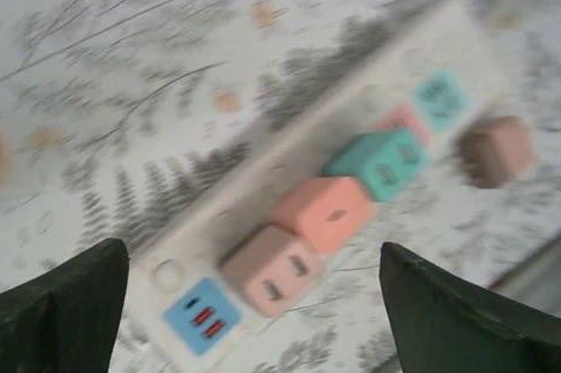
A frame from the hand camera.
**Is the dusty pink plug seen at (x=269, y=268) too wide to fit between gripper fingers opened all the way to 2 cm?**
yep

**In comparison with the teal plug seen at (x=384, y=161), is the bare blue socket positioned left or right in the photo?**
left

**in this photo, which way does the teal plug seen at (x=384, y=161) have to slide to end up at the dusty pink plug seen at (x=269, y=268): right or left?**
left

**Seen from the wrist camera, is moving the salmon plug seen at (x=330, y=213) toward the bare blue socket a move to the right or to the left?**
left

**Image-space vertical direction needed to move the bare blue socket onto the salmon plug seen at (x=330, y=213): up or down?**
up

